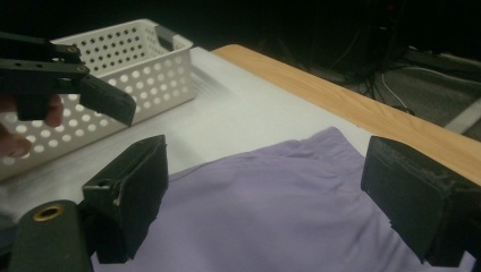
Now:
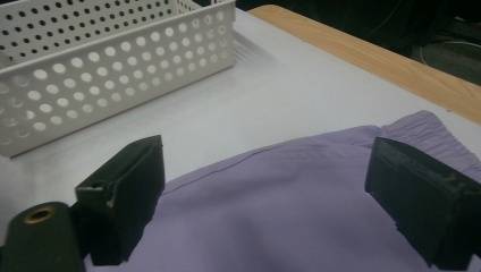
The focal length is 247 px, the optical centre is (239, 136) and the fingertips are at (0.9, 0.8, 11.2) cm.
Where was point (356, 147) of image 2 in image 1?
[281, 157]
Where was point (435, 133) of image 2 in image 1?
[338, 143]
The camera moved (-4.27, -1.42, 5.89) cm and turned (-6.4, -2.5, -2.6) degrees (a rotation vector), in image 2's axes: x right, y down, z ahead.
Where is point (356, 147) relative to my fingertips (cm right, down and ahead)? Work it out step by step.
Same point in image 1: (281, 157)
Lens distortion: small
With the camera's turn undone = (281, 157) rotated by (6.4, 2.5, 2.6) degrees = (292, 132)
Parallax in x = 292 - 356 = -64 px
Pixels from centre = 292 - 239 = 53 px
Depth = (focal length × move right - pixels from centre × move ahead) / parallax = (247 × (-4.27) - 53 × 5.89) / (-64) = (-1054.69 - 312.17) / (-64) = -1366.86 / (-64) = 21.4 cm
Right of the camera = (x - centre x) × depth / focal length = (356 - 239) × 21.4 / 247 = 10.1 cm
Down from the camera = (y - centre y) × depth / focal length = (147 - 136) × 21.4 / 247 = 1.0 cm
From the fingertips = (right, down, depth) - fingertips = (10.1, 1.0, 21.4) - (0.9, 0.8, 11.2) = (9.2, 0.2, 10.2) cm
Would closing now pinch that exact spot? no
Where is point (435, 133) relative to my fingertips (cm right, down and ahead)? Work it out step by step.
Same point in image 1: (338, 143)
Lens distortion: small
With the camera's turn undone = (338, 143) rotated by (6.4, 2.5, 2.6) degrees = (351, 120)
Parallax in x = 351 - 435 = -84 px
Pixels from centre = 351 - 239 = 112 px
Depth = (focal length × move right - pixels from centre × move ahead) / parallax = (247 × (-4.27) - 112 × 5.89) / (-84) = (-1054.69 - 659.68) / (-84) = -1714.37 / (-84) = 20.4 cm
Right of the camera = (x - centre x) × depth / focal length = (435 - 239) × 20.4 / 247 = 16.2 cm
Down from the camera = (y - centre y) × depth / focal length = (133 - 136) × 20.4 / 247 = -0.2 cm
From the fingertips = (right, down, depth) - fingertips = (16.2, -0.2, 20.4) - (0.9, 0.8, 11.2) = (15.3, -1.0, 9.2) cm
Would closing now pinch that exact spot? no
